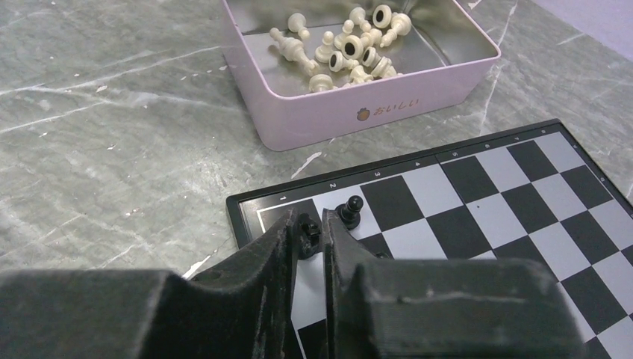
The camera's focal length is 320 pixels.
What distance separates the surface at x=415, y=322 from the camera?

31 mm.

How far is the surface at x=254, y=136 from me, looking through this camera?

222 mm.

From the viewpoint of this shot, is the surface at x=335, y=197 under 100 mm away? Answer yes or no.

No.

